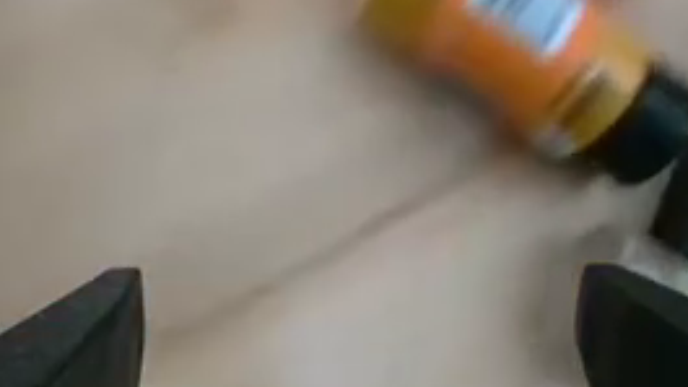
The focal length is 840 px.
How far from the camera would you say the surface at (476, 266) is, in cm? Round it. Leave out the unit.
30
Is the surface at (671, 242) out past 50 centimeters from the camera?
No
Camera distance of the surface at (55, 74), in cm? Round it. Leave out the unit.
27
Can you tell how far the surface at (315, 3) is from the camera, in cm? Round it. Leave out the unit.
30
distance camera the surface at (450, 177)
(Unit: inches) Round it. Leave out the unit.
12
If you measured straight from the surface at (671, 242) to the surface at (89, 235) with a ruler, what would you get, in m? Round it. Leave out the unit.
0.20
